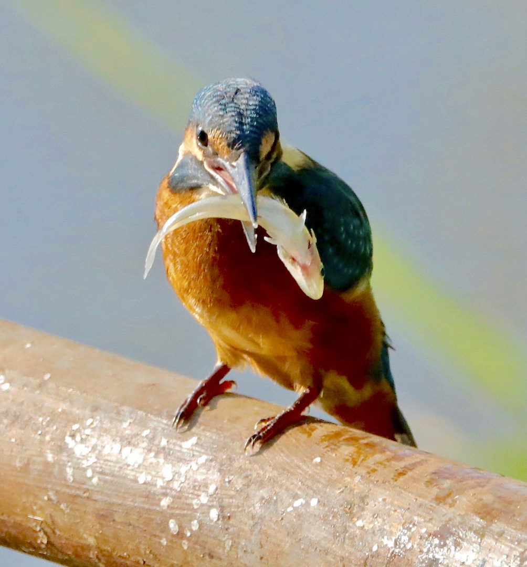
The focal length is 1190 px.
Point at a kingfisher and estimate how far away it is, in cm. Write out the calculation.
Location: (275, 266)
Edge pixels: (198, 93), (346, 424)
Size in the image = sqrt((346 - 198)^2 + (424 - 93)^2) = 363 px
Real size ≈ 10.5 cm
Distance from the camera = focal length * real size / size in the image = 1190 * 10.5 / 363 = 34.4 cm
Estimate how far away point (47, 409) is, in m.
0.32
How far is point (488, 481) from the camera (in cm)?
27.5
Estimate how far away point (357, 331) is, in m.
0.36
